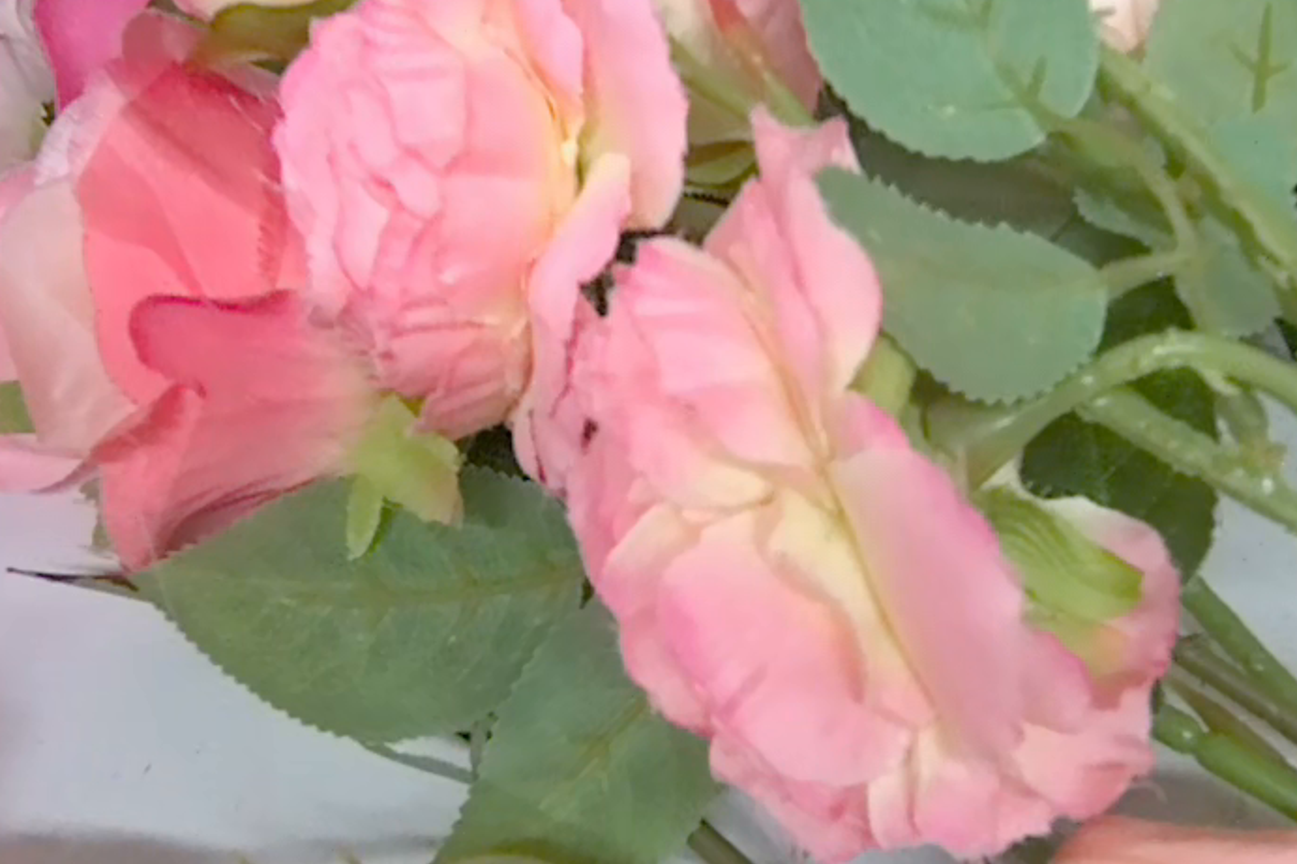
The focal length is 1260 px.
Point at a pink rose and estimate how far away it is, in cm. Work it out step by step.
Position in the image: (799, 566)
Edges: (630, 262), (1057, 819)
Size in the image = √((1057 - 630)² + (819 - 262)²) = 702 px
Real size ≈ 6.8 cm
Depth = focal length × real size / size in the image = 1260 × 6.8 / 702 = 12.2 cm
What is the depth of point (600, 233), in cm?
13.8
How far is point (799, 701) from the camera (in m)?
0.120
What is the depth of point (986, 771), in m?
0.123
